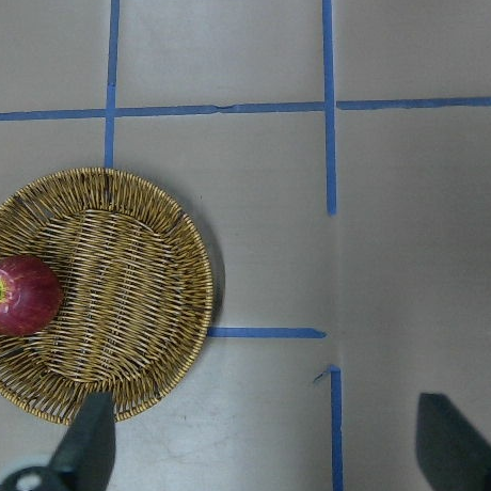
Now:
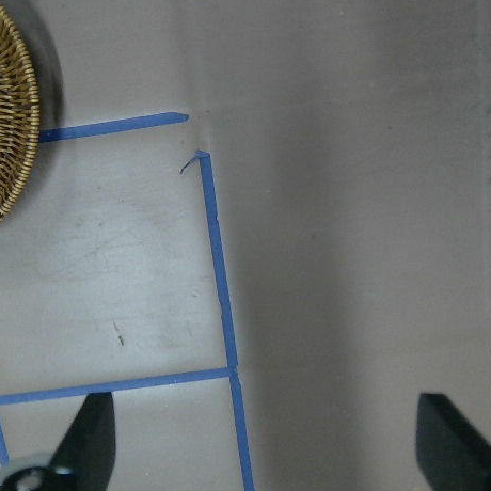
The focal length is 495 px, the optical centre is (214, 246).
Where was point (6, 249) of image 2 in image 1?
[146, 424]
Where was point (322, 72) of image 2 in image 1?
[446, 315]
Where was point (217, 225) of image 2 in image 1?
[339, 435]
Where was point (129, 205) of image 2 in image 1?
[262, 403]
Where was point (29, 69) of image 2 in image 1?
[209, 283]
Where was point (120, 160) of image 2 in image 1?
[261, 362]
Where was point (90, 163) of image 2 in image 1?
[234, 360]
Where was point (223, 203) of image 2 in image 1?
[348, 415]
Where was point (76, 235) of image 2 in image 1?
[210, 422]
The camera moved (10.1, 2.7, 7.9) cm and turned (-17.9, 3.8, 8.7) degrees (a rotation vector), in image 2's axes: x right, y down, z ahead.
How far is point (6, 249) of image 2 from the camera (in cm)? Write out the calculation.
Same point in image 1: (146, 424)
Lens distortion: small
Without the rotation = (146, 424) rotated by (17.9, -3.8, -8.7) degrees = (132, 274)
Shift in x = 132 − 6 = 126 px
Pixels from centre = 132 − 214 = -82 px
Depth = (focal length × move right − pixels from centre × move ahead) ÷ shift = (495 × 10.1 − (-82) × 7.9) ÷ 126 = (4999.5 − (-647.8)) ÷ 126 = 5647.3 ÷ 126 = 44.8 cm
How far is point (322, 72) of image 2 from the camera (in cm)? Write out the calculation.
Same point in image 1: (446, 315)
Lens distortion: small
Without the rotation = (446, 315) rotated by (17.9, -3.8, -8.7) degrees = (406, 126)
Shift in x = 406 − 322 = 84 px
Pixels from centre = 406 − 214 = 192 px
Depth = (focal length × move right − pixels from centre × move ahead) ÷ shift = (495 × 10.1 − 192 × 7.9) ÷ 84 = (4999.5 − 1516.8) ÷ 84 = 3482.7 ÷ 84 = 41.5 cm
